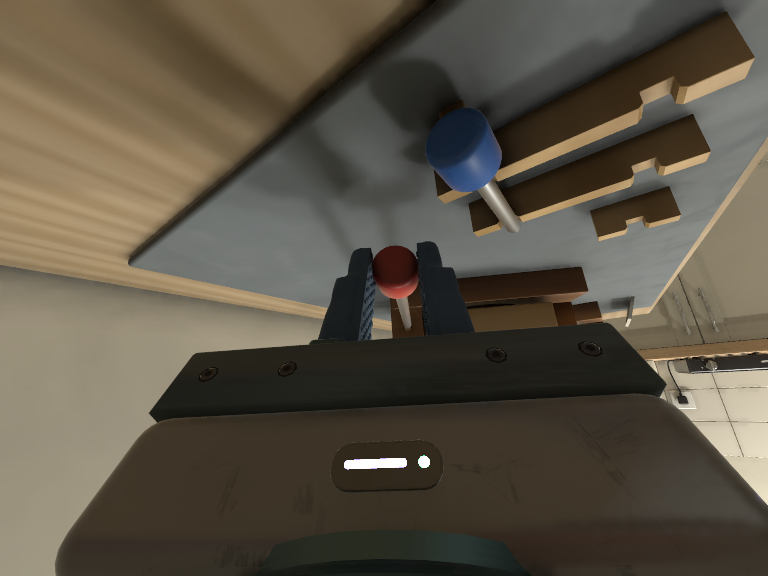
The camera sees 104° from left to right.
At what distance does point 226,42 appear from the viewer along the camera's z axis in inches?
3.83

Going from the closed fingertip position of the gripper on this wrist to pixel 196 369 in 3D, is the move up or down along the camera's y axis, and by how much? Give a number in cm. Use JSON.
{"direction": "down", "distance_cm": 3.6}

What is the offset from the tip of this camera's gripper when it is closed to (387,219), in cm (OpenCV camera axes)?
(-0.4, -3.0, 3.1)

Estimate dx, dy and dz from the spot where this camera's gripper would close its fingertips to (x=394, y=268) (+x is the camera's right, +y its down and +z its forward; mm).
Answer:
(-1, 5, -15)

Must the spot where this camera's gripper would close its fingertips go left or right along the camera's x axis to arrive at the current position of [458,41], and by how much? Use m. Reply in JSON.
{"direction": "right", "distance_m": 0.017}

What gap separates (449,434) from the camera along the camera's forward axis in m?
0.05

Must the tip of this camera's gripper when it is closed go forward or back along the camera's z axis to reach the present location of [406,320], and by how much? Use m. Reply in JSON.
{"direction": "forward", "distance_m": 0.101}

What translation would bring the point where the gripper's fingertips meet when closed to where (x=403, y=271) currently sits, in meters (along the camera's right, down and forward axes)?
(0.003, 0.007, -0.016)

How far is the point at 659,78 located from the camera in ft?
0.32

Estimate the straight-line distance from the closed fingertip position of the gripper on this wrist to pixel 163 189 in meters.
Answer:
0.13

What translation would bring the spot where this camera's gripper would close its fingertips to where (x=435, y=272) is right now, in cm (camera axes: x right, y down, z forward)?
(1.6, 0.8, -3.6)

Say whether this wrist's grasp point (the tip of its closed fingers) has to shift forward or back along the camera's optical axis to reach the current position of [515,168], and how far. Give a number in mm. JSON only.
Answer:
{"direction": "back", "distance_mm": 40}

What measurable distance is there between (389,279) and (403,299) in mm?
53

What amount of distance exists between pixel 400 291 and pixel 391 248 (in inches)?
0.88

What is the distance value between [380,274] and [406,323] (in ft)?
0.45

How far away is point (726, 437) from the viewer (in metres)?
1.42

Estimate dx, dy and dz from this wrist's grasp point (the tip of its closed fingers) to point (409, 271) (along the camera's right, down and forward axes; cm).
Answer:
(0.6, 0.7, -1.6)

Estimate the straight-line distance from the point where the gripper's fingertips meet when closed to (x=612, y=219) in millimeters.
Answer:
146

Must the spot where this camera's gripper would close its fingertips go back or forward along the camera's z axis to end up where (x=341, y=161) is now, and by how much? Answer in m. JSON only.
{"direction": "back", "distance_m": 0.022}

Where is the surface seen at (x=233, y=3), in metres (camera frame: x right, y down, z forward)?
(-0.044, -0.084, 0.088)
